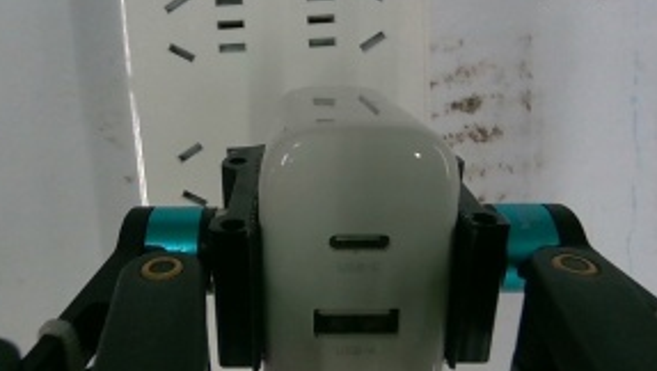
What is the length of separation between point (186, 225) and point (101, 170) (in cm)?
10.0

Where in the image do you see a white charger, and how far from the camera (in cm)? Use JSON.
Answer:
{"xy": [353, 271], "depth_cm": 7.9}

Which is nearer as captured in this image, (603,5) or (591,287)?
(591,287)

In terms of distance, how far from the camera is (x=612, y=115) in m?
0.181

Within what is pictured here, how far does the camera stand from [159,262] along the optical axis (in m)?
0.072

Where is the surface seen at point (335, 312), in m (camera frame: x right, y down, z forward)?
(0.001, 0.020, 0.081)

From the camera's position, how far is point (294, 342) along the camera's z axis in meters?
0.083

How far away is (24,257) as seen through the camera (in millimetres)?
170

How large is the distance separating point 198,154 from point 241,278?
0.235ft

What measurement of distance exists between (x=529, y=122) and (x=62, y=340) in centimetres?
16.0

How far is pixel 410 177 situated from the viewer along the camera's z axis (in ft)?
0.249

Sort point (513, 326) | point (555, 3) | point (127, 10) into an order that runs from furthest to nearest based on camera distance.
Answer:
point (513, 326)
point (555, 3)
point (127, 10)

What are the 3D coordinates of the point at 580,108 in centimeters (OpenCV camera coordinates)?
(8.7, -2.7, 17.9)

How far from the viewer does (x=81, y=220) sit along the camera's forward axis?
16.9cm

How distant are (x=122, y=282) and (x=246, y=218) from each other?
21 millimetres

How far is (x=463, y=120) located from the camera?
0.576ft

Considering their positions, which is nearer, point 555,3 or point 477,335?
point 477,335

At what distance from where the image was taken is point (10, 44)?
154mm
